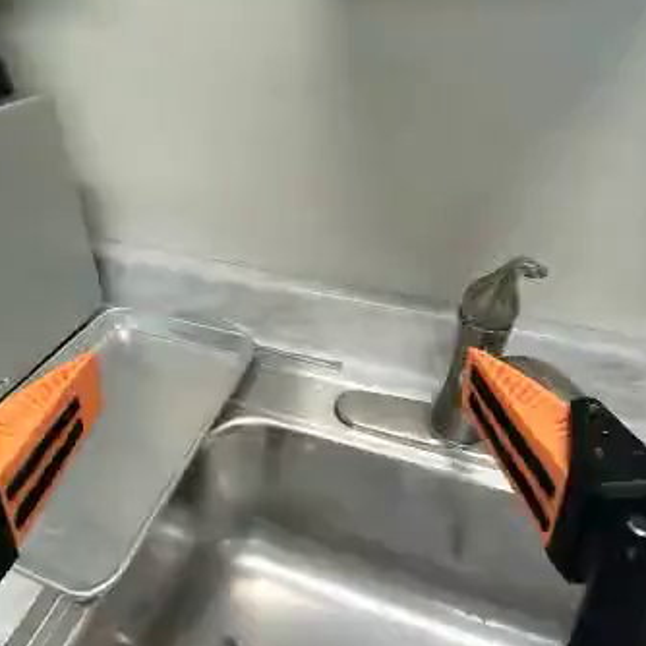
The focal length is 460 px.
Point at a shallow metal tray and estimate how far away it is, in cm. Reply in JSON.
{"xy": [173, 372], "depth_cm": 56.5}
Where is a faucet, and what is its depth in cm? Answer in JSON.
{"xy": [490, 296], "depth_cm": 39.1}
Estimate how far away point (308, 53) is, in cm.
45.3
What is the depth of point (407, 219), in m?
0.51
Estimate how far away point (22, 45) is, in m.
0.55
